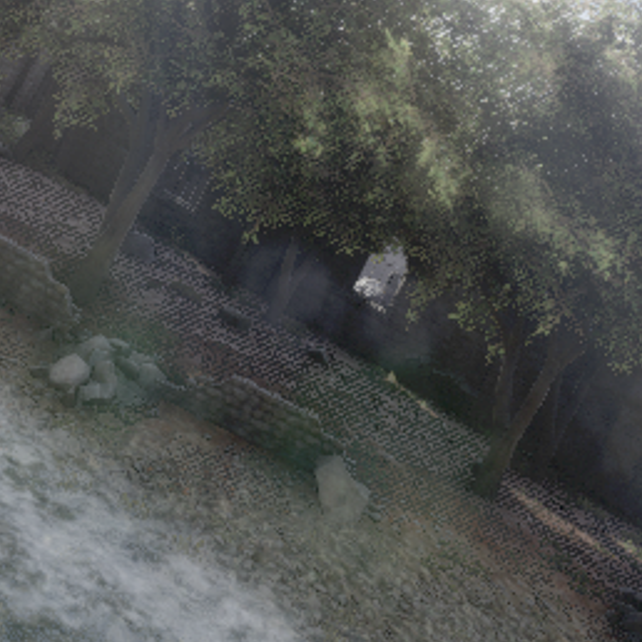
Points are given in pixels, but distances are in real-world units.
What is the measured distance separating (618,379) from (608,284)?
42.5 ft

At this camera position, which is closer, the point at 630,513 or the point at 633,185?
the point at 633,185

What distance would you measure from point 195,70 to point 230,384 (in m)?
5.59

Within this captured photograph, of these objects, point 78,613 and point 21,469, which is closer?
point 78,613

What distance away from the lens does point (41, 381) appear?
45.5ft

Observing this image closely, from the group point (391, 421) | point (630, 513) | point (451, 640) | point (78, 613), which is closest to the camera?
point (78, 613)

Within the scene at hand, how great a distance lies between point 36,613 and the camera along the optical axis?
9843 mm

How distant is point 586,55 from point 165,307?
35.0ft

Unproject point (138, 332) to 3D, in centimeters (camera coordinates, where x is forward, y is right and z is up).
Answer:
(1676, -358, -13)

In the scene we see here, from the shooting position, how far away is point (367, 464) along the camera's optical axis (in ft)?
53.3

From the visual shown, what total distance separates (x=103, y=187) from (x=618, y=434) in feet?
69.6

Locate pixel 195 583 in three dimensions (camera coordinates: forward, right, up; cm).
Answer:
(1132, -158, -342)

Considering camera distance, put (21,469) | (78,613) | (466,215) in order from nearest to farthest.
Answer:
(78,613)
(21,469)
(466,215)

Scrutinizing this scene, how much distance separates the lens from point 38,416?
13.1 meters

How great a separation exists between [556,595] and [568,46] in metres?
10.5

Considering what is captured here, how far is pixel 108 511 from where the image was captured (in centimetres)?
1185

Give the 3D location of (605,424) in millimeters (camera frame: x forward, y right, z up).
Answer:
(28011, 10311, -3628)

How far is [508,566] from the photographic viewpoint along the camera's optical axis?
15569mm

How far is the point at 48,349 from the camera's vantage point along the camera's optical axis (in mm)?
14770

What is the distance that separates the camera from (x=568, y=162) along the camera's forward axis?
1595 cm

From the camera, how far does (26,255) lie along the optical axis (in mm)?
15340

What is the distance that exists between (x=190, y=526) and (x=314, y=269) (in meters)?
18.3

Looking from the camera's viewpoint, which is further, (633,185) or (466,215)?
(466,215)
